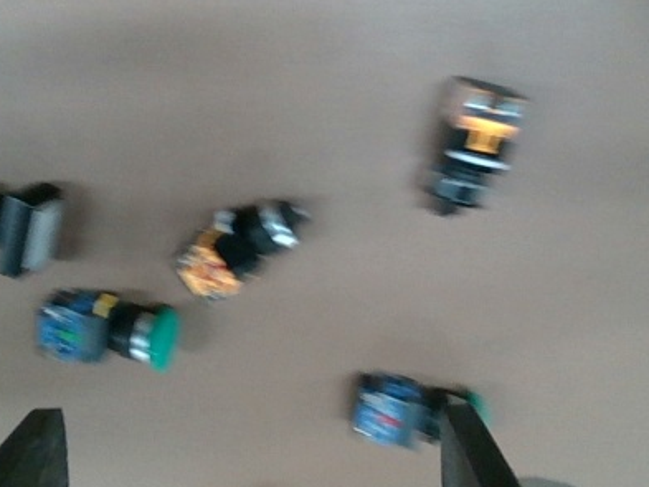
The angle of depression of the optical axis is 68 deg.
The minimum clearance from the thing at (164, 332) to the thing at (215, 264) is 25 mm.
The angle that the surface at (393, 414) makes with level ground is 11 deg.
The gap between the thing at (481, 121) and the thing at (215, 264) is 70 mm.
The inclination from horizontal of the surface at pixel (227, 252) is 5 deg.
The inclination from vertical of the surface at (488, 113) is 75 deg.
